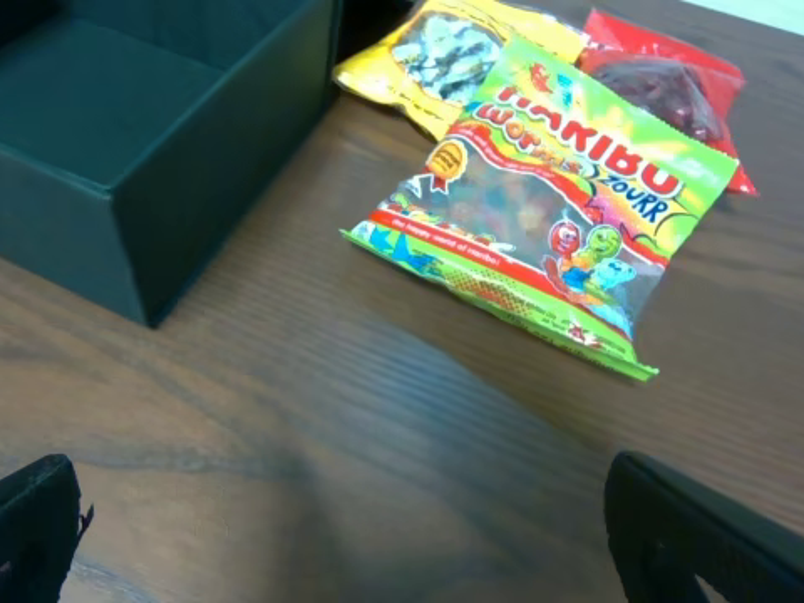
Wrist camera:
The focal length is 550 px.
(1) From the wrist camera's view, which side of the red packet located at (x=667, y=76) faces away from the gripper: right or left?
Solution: Right
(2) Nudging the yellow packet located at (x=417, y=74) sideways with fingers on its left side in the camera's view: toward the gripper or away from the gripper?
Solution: Away from the gripper
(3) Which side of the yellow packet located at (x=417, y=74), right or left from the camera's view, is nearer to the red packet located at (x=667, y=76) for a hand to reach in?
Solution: Right
